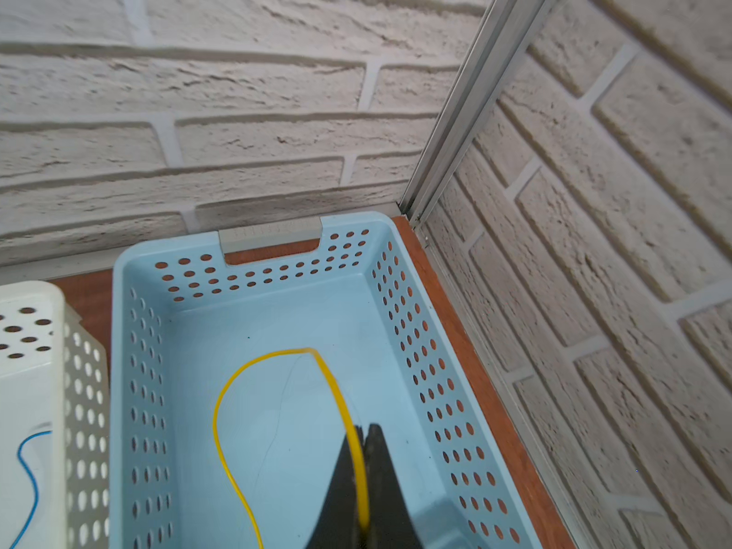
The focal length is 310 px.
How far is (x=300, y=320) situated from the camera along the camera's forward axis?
29.5 centimetres

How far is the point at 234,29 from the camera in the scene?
0.654 ft

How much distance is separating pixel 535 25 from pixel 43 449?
1.552ft

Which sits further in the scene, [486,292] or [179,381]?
[486,292]

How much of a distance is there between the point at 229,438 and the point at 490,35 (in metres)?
0.380

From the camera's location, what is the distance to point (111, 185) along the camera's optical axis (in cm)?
25.3

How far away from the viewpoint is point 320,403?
265 mm

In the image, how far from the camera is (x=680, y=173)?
0.201 m

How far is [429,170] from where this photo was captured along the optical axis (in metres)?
0.387

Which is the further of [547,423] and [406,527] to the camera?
[547,423]

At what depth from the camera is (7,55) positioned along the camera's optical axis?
169mm

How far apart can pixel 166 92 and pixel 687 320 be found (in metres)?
0.393

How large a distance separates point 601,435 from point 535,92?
0.301 meters

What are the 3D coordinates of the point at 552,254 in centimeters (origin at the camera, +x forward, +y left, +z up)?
(29.4, -17.9, 1.8)

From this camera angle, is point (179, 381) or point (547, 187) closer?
point (179, 381)

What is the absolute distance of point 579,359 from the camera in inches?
11.48

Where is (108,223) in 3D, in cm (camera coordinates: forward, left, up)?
(28.0, 23.5, 4.4)

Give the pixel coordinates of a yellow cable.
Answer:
[215, 419]
